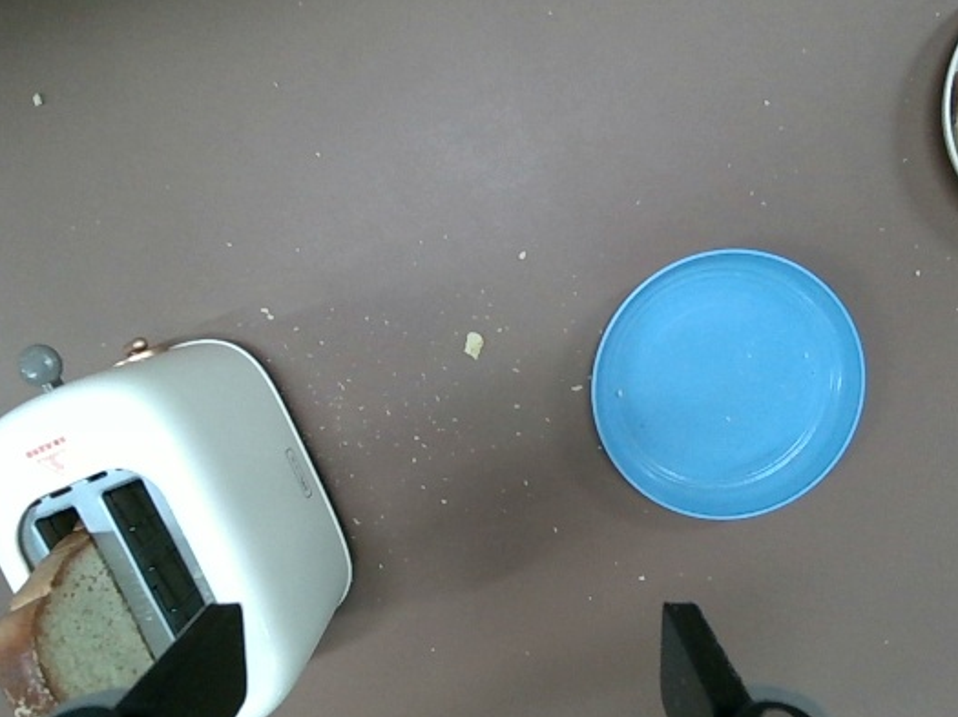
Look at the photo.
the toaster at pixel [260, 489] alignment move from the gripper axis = left by 13.8 cm, then down by 4.6 cm
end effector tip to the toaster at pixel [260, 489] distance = 30.2 cm
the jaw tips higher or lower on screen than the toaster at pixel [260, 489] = lower
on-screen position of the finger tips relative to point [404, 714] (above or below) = above
